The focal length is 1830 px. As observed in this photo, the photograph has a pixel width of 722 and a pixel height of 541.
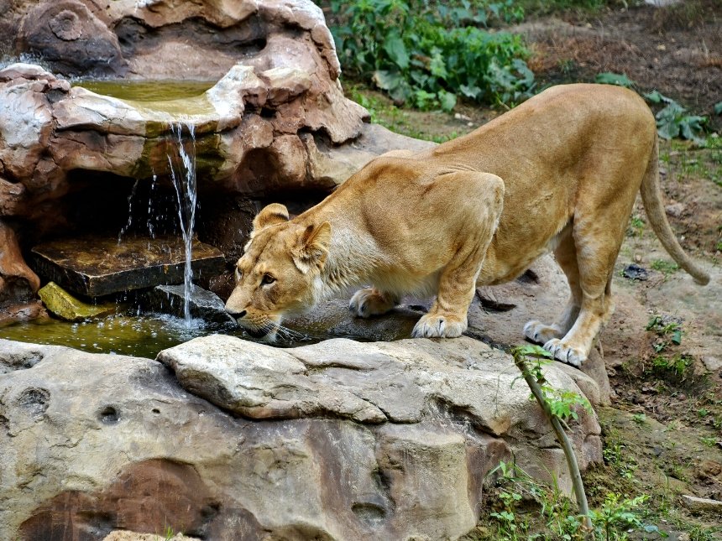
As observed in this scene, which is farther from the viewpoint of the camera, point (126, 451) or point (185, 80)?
point (185, 80)

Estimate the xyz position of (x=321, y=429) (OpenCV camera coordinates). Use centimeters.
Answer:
(-18, 74, 845)

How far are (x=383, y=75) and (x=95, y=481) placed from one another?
16.1 metres

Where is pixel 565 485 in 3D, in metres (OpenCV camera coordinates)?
(1.13, 1.19, 10.09)

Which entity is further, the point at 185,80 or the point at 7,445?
the point at 185,80

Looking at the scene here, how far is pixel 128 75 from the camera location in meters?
16.2

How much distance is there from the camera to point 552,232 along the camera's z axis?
12984 mm

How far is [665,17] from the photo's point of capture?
30.1 metres

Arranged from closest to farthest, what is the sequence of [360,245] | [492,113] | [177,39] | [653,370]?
[360,245]
[653,370]
[177,39]
[492,113]

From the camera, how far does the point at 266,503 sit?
799 centimetres

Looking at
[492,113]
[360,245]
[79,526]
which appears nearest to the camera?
[79,526]

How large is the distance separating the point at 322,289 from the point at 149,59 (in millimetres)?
5427

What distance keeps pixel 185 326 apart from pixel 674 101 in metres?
12.6

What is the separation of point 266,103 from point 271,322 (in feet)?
10.7

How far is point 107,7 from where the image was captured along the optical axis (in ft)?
53.2

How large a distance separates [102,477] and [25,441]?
1.20 ft

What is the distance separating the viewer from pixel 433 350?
34.9ft

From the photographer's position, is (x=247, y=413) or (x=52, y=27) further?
(x=52, y=27)

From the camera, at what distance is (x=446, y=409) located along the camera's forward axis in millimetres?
9320

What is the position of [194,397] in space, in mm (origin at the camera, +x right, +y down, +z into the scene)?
(-747, 572, 8203)

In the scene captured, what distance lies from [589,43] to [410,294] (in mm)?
16172

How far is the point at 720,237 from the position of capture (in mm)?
17891

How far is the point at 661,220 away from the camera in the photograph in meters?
13.9
